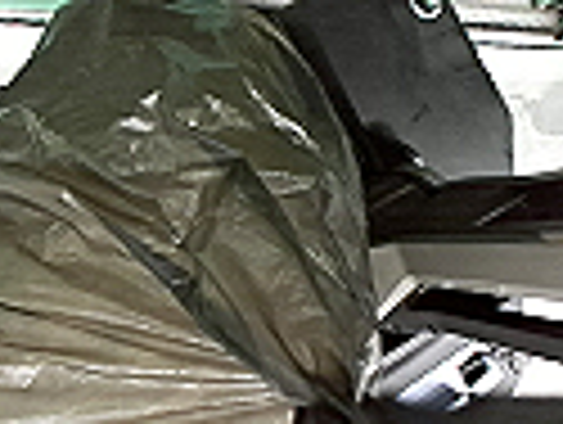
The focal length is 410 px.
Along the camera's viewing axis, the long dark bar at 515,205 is 11.1 inches out.
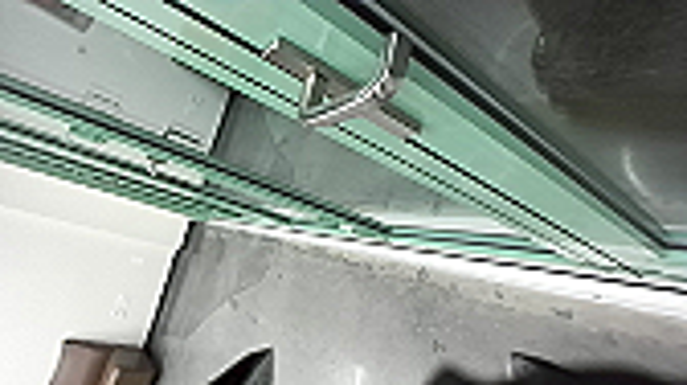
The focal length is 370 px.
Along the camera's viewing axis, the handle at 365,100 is 10.6 inches out.
